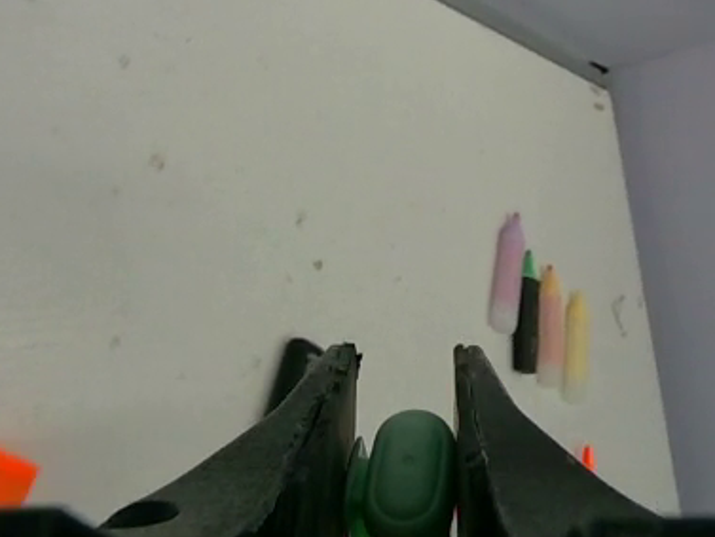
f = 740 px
**From where this photo was taken, how far away is the green cap located at x=410, y=509?**
104 mm

**Would you say the surface at x=607, y=429 is behind the surface at x=382, y=458, depth-wise, from the camera's view?**
yep

**Is the camera closer to the surface at x=103, y=357 than to the surface at x=222, y=536?**
nope

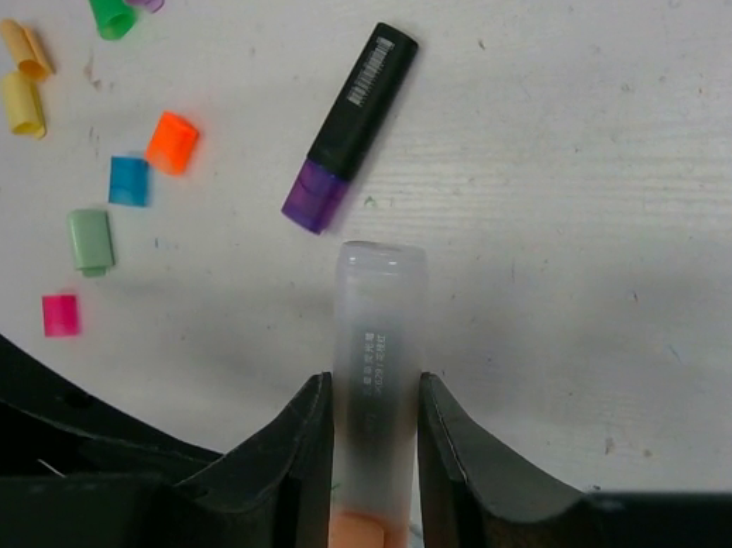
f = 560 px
**From where this photo was taken, how far away is the surface at x=192, y=128?**
333 mm

**Would you say the counter located at x=624, y=159 is behind the frosted highlighter barrel located at x=377, y=302, depth-wise, from the camera's view?**
yep

**Is the camera closer to the surface at x=715, y=195 than to the black purple-capped highlighter located at x=358, y=107?**
yep

